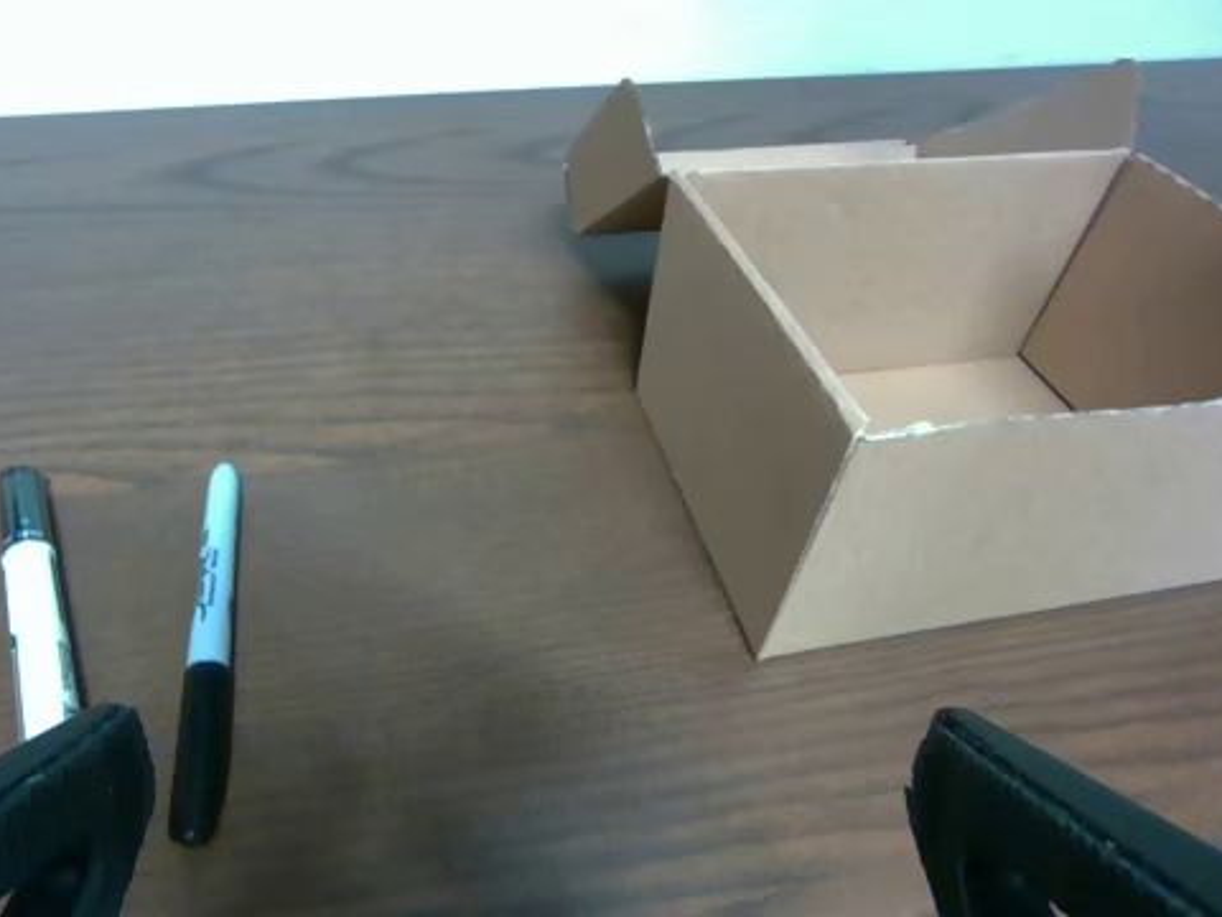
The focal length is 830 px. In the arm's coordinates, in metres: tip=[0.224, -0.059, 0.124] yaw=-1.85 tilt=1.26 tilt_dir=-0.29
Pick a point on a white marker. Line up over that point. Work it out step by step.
White marker: at (42, 645)
Spot straight below the gripper: below the picture
Error right in the picture ≈ -0.135 m
Error up in the picture ≈ 0.088 m
Picture right, in the arm's axes = (cos(yaw), sin(yaw)) = (cos(-1.85), sin(-1.85)) = (-0.276, -0.961)
Picture up, in the arm's axes = (-sin(yaw), cos(yaw)) = (0.961, -0.276)
Move = error right * picture right + error up * picture up = -0.135 * (-0.276, -0.961) + 0.088 * (0.961, -0.276) = (0.122, 0.105) m
Target = tip + move = (0.224, -0.059) + (0.122, 0.105) = (0.346, 0.046) m
Distance to move = sqrt(0.122^2 + 0.105^2) = 0.161 m
Lined up before moving (within 0.02 m)? 0.161 >= 0.02, so no
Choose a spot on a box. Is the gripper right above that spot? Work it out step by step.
Box: at (986, 393)
Spot straight below the gripper: below the picture
Error right in the picture ≈ 0.209 m
Error up in the picture ≈ 0.240 m
Picture right, in the arm's axes = (cos(yaw), sin(yaw)) = (cos(-1.85), sin(-1.85)) = (-0.276, -0.961)
Picture up, in the arm's axes = (-sin(yaw), cos(yaw)) = (0.961, -0.276)
Move = error right * picture right + error up * picture up = 0.209 * (-0.276, -0.961) + 0.240 * (0.961, -0.276) = (0.173, -0.267) m
Target = tip + move = (0.224, -0.059) + (0.173, -0.267) = (0.397, -0.326) m
Distance to move = sqrt(0.173^2 + (-0.267)^2) = 0.318 m
Lined up (within 0.02 m)? 0.318 >= 0.02, so no
